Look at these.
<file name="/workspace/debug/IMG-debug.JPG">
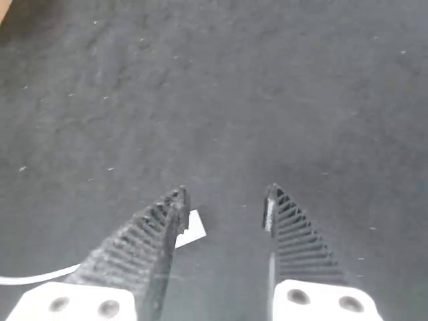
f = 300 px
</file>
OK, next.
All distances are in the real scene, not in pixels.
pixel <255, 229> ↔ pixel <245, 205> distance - 0.018 m
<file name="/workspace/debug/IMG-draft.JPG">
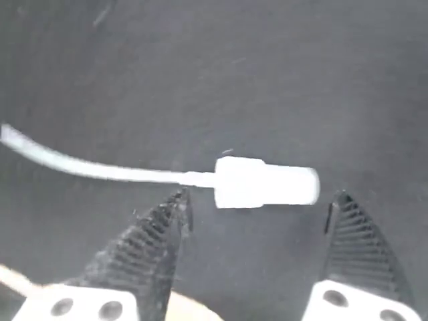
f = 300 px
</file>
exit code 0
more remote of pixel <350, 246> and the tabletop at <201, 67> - the tabletop at <201, 67>
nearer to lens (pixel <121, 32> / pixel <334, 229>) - pixel <334, 229>
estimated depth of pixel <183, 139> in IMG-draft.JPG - 0.147 m
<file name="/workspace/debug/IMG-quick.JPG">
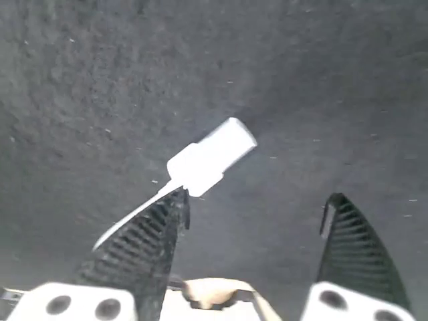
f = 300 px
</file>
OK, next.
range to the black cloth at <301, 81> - 0.143 m
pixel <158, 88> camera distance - 0.149 m
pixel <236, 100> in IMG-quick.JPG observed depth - 0.150 m
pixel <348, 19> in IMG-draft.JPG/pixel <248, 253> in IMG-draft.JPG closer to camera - pixel <348, 19> in IMG-draft.JPG
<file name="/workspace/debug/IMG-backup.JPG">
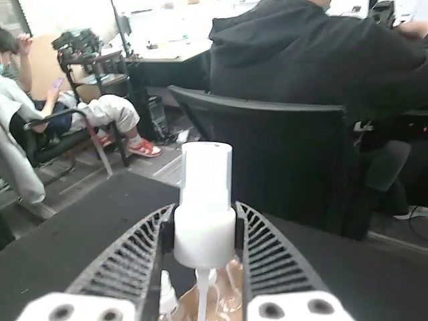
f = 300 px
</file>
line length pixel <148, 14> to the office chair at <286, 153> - 2.132 m
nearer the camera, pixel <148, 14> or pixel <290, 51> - pixel <290, 51>
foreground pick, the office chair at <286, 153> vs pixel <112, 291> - pixel <112, 291>
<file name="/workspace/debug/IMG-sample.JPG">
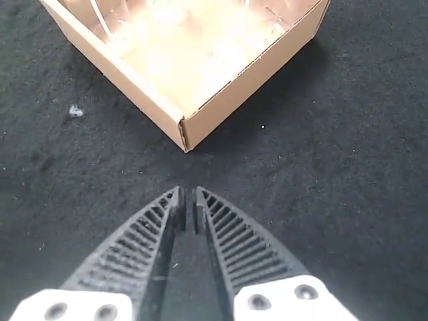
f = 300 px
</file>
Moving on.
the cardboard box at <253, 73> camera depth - 0.207 m
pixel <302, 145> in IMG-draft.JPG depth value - 0.149 m
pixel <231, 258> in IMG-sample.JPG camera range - 0.094 m
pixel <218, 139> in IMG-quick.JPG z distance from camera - 0.158 m
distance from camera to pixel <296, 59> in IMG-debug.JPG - 0.199 m
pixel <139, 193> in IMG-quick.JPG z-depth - 0.184 m
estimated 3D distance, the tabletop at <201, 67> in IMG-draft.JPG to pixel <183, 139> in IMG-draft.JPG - 0.035 m
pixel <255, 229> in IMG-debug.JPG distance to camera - 0.201 m
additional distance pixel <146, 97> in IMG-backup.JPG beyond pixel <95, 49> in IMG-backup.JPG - 0.298 m
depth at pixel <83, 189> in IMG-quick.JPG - 0.185 m
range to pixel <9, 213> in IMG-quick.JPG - 0.199 m
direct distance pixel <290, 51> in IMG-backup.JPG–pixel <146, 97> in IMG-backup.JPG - 1.782 m
